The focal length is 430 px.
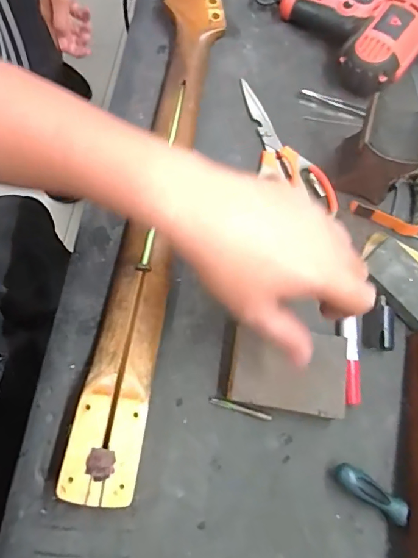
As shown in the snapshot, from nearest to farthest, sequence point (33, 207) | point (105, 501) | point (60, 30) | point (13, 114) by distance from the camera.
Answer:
point (13, 114), point (105, 501), point (60, 30), point (33, 207)

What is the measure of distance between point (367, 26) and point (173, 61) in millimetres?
226

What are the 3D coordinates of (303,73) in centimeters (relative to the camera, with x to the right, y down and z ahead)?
(11.8, -26.0, 51.5)

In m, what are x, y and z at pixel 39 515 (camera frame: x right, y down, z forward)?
(-0.131, 0.181, 0.358)

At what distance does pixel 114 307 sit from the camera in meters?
0.389

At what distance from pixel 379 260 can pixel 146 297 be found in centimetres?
23.3

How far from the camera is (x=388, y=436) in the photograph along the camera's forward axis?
40.0cm

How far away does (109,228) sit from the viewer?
0.432 meters

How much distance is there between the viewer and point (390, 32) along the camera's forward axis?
469 mm

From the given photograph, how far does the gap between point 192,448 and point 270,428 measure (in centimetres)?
7.0

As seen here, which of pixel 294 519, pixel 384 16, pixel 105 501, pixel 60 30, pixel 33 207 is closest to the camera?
pixel 105 501

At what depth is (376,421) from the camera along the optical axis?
40.3cm

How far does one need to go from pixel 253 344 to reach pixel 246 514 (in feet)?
0.449

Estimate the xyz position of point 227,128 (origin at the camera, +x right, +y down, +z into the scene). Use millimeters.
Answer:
(21, -172, 471)

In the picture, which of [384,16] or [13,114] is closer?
[13,114]

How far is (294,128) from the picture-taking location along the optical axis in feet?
1.611

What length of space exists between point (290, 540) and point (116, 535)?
5.57 inches

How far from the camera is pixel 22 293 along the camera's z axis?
622mm

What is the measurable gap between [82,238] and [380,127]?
309mm

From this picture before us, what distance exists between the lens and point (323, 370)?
39.4 cm

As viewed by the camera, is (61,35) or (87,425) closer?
(87,425)

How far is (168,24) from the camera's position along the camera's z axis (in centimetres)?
51.5

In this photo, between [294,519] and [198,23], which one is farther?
[198,23]
